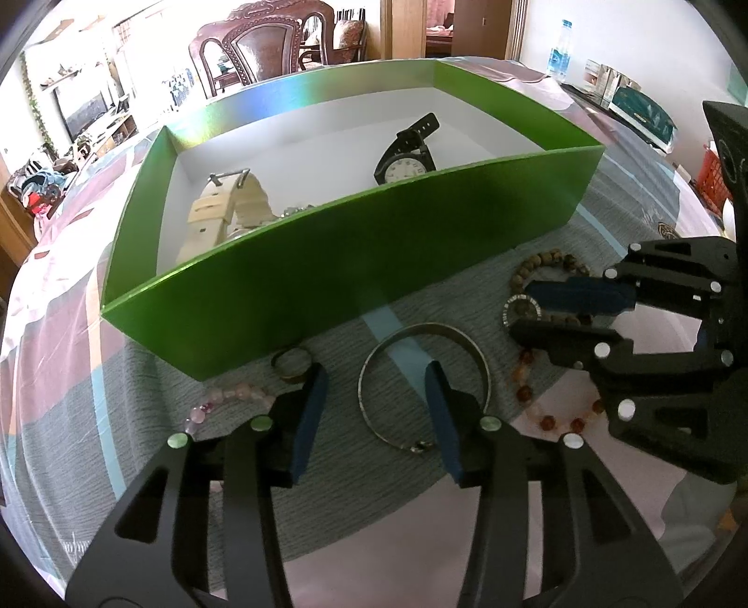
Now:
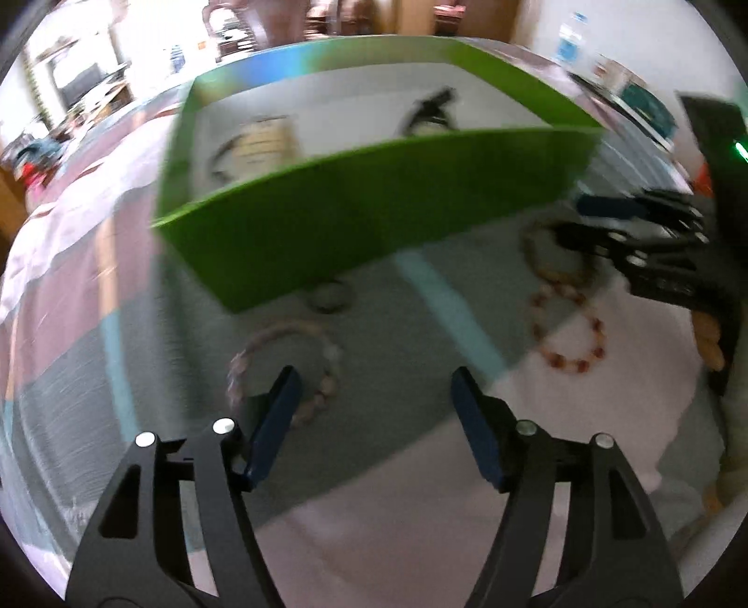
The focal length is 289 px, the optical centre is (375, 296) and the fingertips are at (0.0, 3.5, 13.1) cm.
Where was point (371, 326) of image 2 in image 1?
[338, 397]
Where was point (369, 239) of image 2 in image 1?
[339, 298]
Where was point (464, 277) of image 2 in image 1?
[444, 335]
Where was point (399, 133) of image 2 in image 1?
[376, 173]
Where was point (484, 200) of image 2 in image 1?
[468, 241]
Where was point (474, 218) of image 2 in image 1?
[458, 262]
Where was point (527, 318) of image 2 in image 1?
[513, 378]
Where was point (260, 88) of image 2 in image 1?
[234, 131]
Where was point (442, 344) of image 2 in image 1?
[414, 417]
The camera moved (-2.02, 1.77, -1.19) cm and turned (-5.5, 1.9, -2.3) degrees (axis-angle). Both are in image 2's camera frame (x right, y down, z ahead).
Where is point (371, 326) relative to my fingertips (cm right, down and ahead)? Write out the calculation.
Match in image 1: (338, 397)
Lens distortion: small
Corrected for the turn = (338, 397) rotated by (5.5, -1.9, 2.3) degrees = (326, 366)
Shift in x = 326 − 371 = -45 px
Pixels from centre = 326 − 375 = -49 px
Depth = (focal length × move right − pixels from centre × move ahead) / shift = (289 × (-2.02) − (-49) × (-1.19)) / (-45) = (-583.78 − 58.31) / (-45) = -642.09 / (-45) = 14.3 cm
Right of the camera = (x − centre x) × depth / focal length = (371 − 375) × 14.3 / 289 = -0.2 cm
Down from the camera = (y − centre y) × depth / focal length = (326 − 296) × 14.3 / 289 = 1.5 cm
Offset = (right, down, depth) − fingertips = (-0.2, 1.5, 14.3) − (0.0, 3.5, 13.1) = (-0.2, -2.0, 1.2) cm
Would the fingertips close on that exact spot? no
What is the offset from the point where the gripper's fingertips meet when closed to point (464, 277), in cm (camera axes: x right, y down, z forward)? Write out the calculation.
Match in image 1: (444, 335)
Lens distortion: small
Corrected for the turn = (444, 335) rotated by (5.5, -1.9, 2.3) degrees = (432, 309)
Shift in x = 432 − 464 = -32 px
Pixels from centre = 432 − 375 = 57 px
Depth = (focal length × move right − pixels from centre × move ahead) / shift = (289 × (-2.02) − 57 × (-1.19)) / (-32) = (-583.78 − (-67.83)) / (-32) = -515.95 / (-32) = 16.1 cm
Right of the camera = (x − centre x) × depth / focal length = (464 − 375) × 16.1 / 289 = 5.0 cm
Down from the camera = (y − centre y) × depth / focal length = (277 − 296) × 16.1 / 289 = -1.1 cm
Offset = (right, down, depth) − fingertips = (5.0, -1.1, 16.1) − (0.0, 3.5, 13.1) = (5.0, -4.6, 3.0) cm
Would the fingertips close on that exact spot? no
